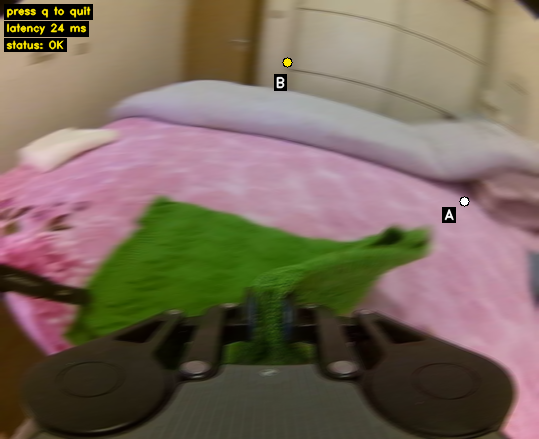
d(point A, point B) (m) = 1.59
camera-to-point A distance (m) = 0.69
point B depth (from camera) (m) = 1.60
